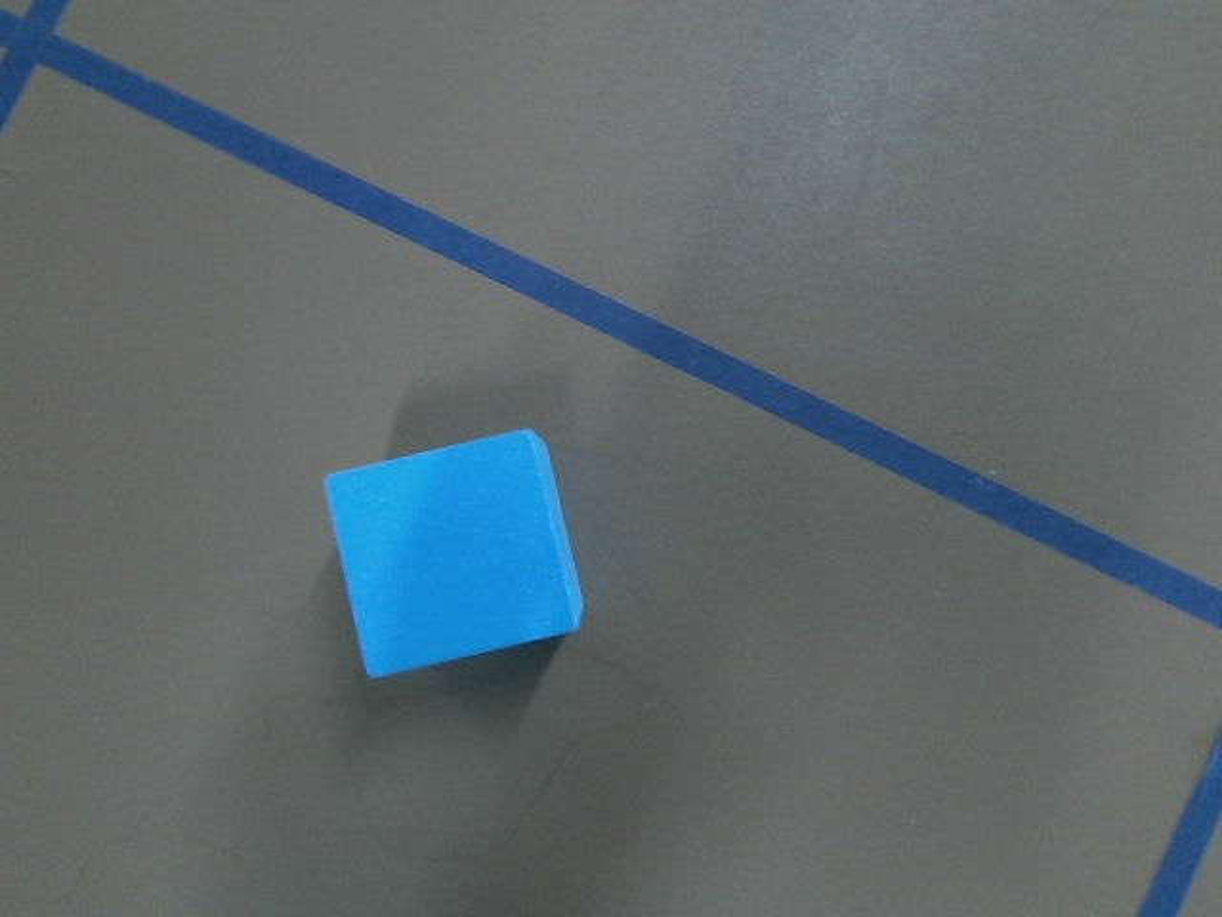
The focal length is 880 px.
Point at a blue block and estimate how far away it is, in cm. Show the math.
Position in the image: (455, 554)
Edges: (346, 577), (563, 526)
Size in pixels = sqrt((563 - 346)^2 + (577 - 526)^2) = 223 px
Physical size: about 5.1 cm
Distance from the camera = focal length * physical size / size in pixels = 880 * 5.1 / 223 = 20.1 cm
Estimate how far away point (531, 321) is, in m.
0.26
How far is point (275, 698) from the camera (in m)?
0.25
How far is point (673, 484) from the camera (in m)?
0.25
